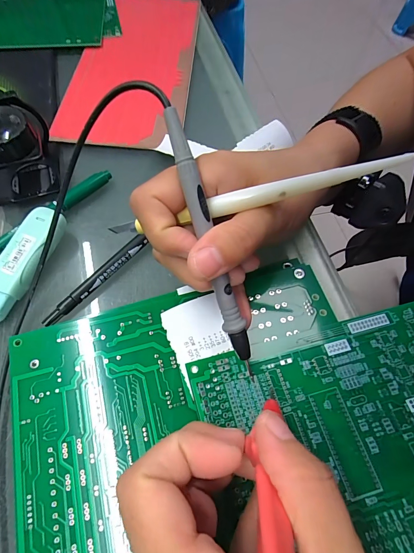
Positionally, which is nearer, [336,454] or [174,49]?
[336,454]

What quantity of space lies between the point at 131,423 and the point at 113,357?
0.04 metres

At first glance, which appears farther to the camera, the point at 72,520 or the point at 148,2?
the point at 148,2

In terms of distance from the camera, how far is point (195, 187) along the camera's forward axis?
148mm

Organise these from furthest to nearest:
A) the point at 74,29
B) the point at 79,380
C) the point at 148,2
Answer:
the point at 74,29
the point at 148,2
the point at 79,380

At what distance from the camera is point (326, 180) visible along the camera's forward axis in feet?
0.49

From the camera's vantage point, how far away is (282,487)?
0.10m

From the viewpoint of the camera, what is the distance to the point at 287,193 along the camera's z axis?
151 mm

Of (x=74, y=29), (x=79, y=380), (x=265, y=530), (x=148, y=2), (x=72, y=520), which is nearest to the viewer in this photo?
(x=265, y=530)

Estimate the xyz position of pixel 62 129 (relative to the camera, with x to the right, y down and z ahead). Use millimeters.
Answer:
(-184, -181, 393)

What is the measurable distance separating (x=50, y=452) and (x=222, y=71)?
38.7 cm

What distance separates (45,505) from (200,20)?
1.660 ft

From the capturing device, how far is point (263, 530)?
84 mm

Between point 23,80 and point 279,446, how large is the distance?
41.0cm

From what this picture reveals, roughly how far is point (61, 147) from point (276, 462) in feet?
0.99

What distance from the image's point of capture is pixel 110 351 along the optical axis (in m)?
0.18

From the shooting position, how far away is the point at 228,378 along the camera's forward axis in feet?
0.57

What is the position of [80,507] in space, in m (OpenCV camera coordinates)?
(-0.063, 0.116, 0.140)

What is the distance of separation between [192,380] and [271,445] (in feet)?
0.24

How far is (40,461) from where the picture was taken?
0.15 metres

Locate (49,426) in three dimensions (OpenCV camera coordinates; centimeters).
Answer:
(-8.6, 8.3, 15.6)

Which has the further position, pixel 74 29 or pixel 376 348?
pixel 74 29

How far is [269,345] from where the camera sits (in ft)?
0.61
